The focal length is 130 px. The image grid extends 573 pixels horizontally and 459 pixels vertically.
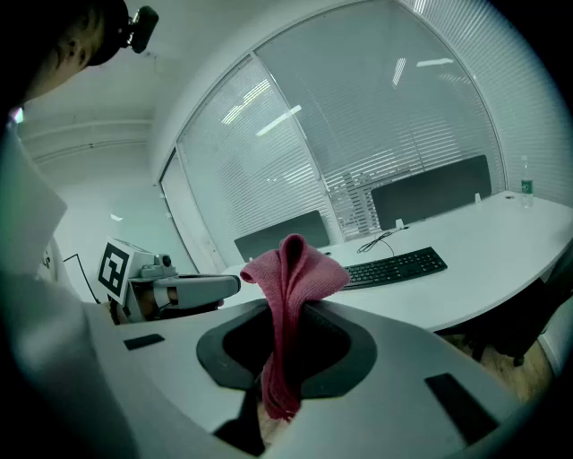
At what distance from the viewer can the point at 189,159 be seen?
1.17 metres

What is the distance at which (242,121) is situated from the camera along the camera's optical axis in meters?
0.83

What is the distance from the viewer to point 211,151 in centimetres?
101.9

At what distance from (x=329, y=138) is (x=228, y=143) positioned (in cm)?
78.6

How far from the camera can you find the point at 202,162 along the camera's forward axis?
3.612ft

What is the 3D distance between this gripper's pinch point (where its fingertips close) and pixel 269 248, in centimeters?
93.7

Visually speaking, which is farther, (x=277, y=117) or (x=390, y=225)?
(x=277, y=117)

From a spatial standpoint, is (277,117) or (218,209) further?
(218,209)

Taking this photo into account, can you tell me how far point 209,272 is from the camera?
1753mm

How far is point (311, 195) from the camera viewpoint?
2.717 feet

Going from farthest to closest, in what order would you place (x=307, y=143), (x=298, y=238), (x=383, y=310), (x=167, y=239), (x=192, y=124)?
(x=167, y=239), (x=192, y=124), (x=307, y=143), (x=383, y=310), (x=298, y=238)

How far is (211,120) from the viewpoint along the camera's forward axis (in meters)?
0.92

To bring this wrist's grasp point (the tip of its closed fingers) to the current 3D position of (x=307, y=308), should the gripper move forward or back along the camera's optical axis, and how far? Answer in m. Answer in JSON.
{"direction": "back", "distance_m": 0.021}

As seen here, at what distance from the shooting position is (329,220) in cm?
83.1

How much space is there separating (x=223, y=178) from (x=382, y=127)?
46.87 inches

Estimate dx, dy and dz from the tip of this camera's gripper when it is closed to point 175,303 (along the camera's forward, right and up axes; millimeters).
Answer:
(3, -114, -26)

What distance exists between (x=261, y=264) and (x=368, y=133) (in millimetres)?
848

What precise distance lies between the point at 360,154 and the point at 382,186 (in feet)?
0.70

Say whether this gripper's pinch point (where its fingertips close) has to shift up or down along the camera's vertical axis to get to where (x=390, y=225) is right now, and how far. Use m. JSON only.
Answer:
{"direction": "up", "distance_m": 0.080}

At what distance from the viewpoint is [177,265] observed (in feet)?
5.40

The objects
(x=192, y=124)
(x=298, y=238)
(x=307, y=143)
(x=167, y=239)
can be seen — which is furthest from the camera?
(x=167, y=239)

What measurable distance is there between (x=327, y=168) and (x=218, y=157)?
0.91 m

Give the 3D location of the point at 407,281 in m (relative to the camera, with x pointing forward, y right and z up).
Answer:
(0.316, 0.361, -0.156)

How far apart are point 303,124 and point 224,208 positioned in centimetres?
93.2

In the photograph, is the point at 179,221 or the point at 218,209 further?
the point at 179,221

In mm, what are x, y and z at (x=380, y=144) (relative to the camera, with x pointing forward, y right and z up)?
(567, 487, 455)

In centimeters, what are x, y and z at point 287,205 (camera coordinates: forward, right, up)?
(91.0, -0.4, 16.8)
